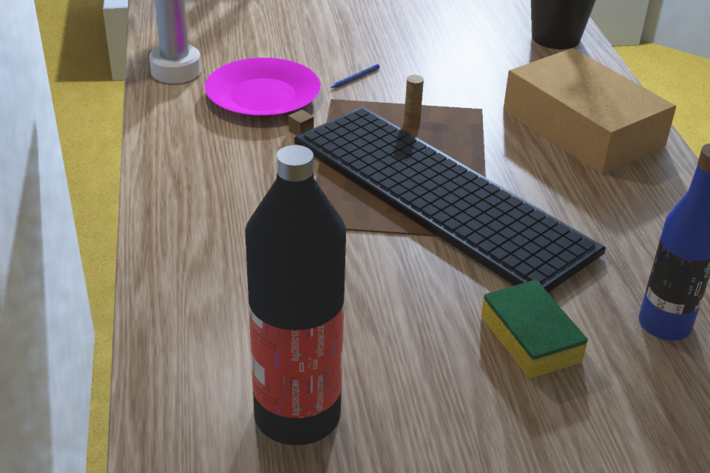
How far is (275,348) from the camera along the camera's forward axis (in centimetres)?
89.9

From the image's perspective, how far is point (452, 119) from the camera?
145.9 centimetres

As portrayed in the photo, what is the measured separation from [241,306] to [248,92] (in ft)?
1.560

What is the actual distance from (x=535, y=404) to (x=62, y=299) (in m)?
1.187

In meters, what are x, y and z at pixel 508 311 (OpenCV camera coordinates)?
(0.167, 0.082, 1.086)

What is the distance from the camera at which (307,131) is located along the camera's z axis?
1394mm

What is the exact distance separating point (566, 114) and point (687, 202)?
385mm

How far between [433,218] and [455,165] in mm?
125

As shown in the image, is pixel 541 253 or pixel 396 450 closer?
pixel 396 450

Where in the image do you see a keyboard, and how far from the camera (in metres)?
[452,200], 1.271 metres

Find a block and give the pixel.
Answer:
(300,123)

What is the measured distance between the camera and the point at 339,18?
1.713m

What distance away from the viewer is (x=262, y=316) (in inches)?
34.79

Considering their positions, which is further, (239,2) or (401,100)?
(239,2)

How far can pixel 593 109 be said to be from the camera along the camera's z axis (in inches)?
53.72

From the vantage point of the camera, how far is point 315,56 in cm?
160.4

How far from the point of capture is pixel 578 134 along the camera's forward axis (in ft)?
4.498

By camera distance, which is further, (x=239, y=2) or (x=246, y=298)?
(x=239, y=2)

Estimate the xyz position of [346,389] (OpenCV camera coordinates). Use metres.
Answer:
(-0.009, 0.159, 1.036)
